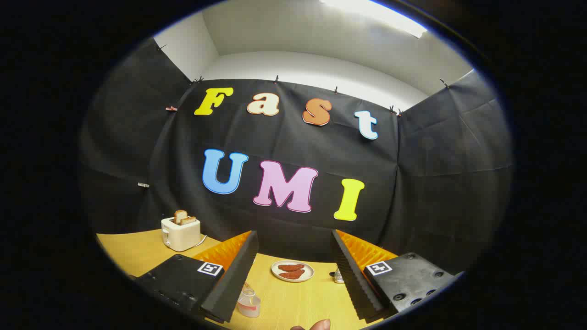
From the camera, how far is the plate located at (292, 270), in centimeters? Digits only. 53.0
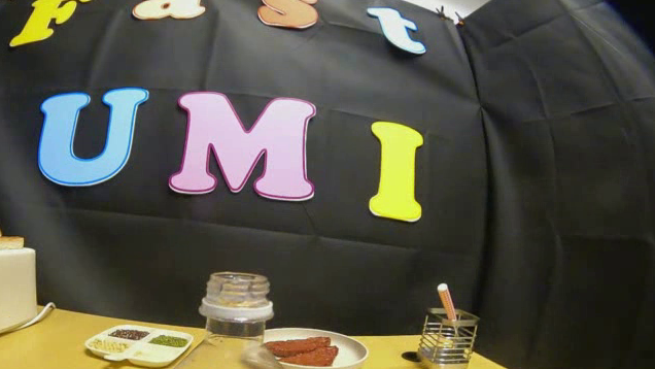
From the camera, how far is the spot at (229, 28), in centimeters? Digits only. 89.2
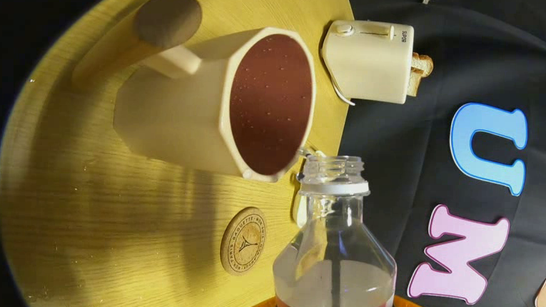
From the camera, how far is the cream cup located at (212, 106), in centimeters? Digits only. 7.5
